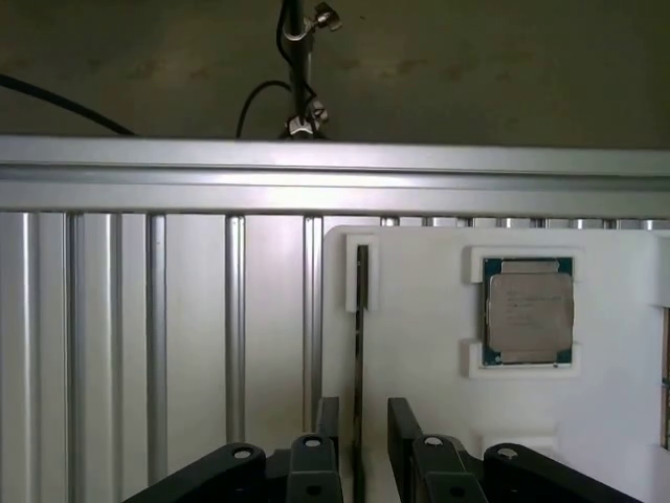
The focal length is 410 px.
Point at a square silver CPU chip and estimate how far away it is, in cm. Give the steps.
Position in the image: (529, 299)
Edges: (528, 259), (528, 363)
Span in the image = 363 - 259 = 104 px
Physical span ≈ 5.0 cm
Distance = focal length · physical span / span in the image = 410 · 5.0 / 104 = 19.7 cm
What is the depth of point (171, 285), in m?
0.204
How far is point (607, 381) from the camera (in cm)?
21.0
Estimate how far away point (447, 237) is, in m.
0.206
